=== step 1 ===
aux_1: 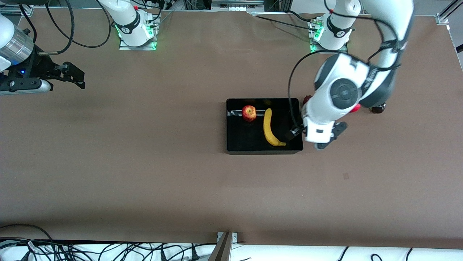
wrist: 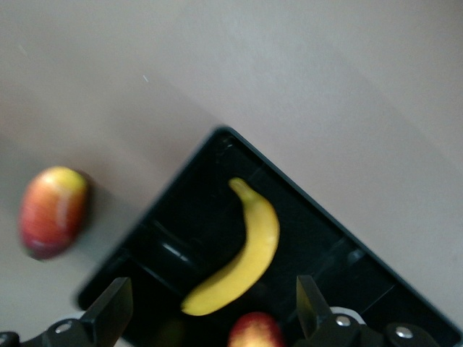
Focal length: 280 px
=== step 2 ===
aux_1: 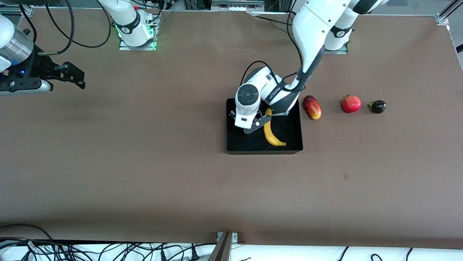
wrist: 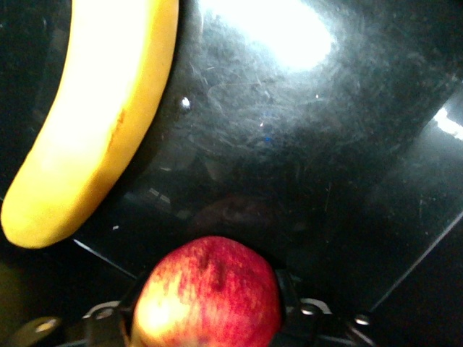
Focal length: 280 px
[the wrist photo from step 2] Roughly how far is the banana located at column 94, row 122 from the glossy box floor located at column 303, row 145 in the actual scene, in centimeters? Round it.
Around 10 cm.
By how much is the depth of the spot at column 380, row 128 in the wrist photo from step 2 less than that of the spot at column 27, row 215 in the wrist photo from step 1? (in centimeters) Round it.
18 cm.
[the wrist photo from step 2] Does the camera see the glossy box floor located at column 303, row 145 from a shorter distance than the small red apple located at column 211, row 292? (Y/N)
N.
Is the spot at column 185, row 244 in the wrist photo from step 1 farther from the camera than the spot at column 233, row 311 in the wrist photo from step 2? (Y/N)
Y.
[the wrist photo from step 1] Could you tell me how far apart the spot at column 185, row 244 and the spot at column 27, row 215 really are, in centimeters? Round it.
Around 19 cm.
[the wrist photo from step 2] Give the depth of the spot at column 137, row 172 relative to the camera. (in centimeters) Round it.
Around 16 cm.
